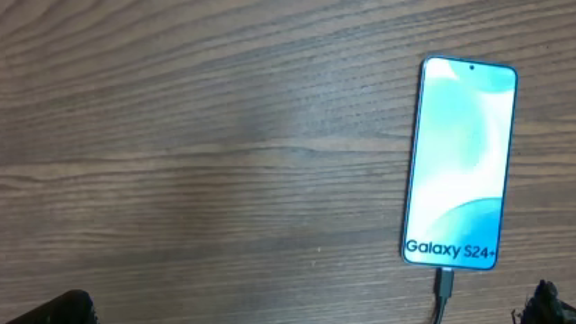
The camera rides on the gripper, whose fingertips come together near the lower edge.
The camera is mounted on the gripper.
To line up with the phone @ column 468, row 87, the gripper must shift right.
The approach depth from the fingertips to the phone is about 10.2 in.
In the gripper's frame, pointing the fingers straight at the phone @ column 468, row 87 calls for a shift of 4.5 in to the right and 1.2 in down.
